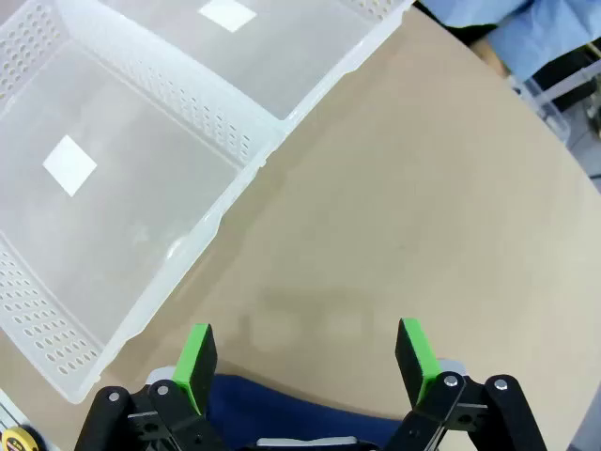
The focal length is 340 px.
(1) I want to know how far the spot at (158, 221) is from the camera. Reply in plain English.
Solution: The depth is 25.0 centimeters.
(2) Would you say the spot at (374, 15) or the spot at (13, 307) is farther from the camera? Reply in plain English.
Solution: The spot at (374, 15) sits farther back.
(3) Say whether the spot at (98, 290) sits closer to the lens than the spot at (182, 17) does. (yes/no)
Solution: Yes.
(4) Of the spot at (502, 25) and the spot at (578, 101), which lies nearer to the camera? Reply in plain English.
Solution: That would be the spot at (502, 25).
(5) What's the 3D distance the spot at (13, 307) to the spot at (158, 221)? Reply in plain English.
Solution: approx 13.3 centimeters
